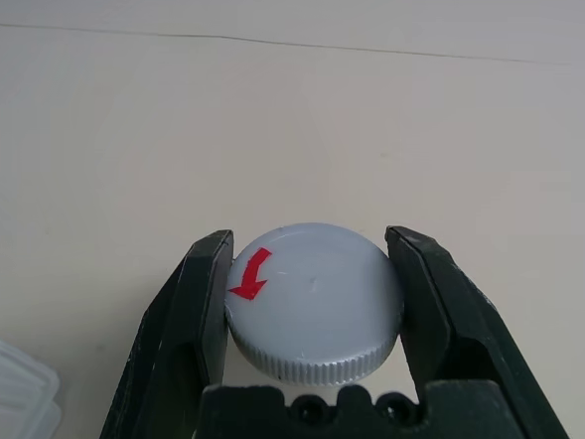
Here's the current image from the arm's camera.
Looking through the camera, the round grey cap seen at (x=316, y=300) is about 105 mm away.
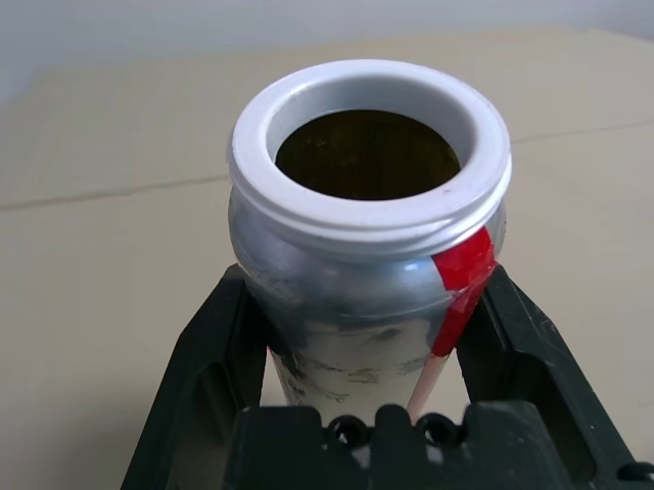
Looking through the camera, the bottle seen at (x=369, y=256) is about 65 mm away.
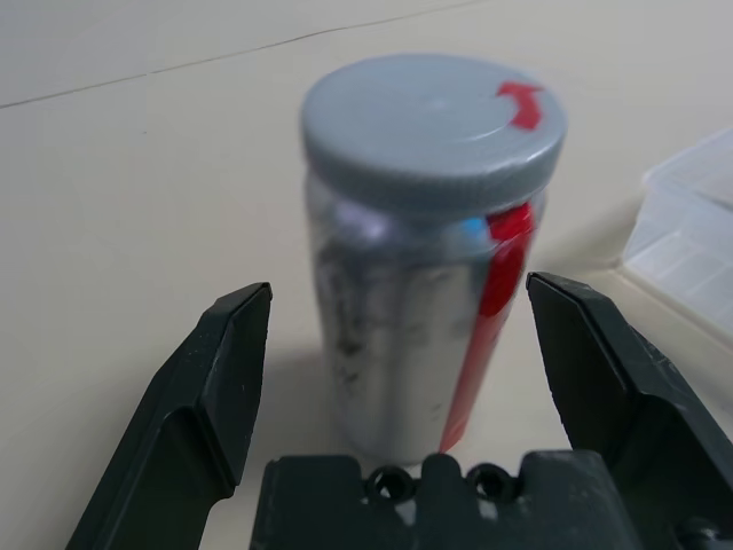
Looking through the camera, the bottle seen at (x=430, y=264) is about 86 mm away.
